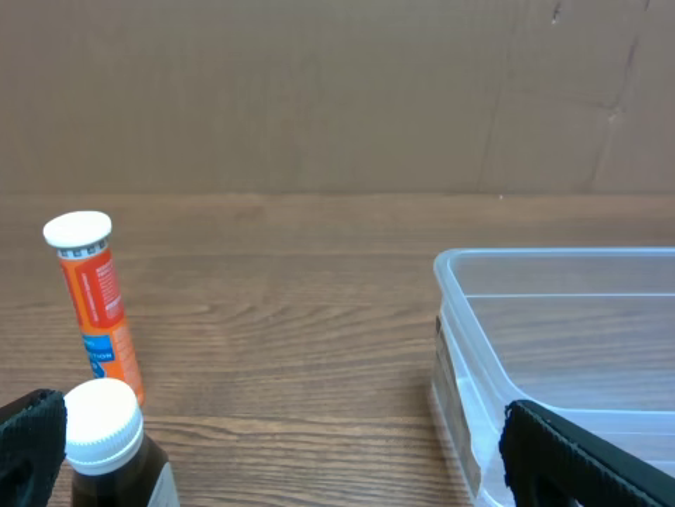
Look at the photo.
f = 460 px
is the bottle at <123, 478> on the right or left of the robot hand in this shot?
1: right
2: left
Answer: 2: left
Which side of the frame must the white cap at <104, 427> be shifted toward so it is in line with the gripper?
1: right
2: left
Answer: 1: right
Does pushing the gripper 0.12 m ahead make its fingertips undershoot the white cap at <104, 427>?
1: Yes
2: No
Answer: 2: No
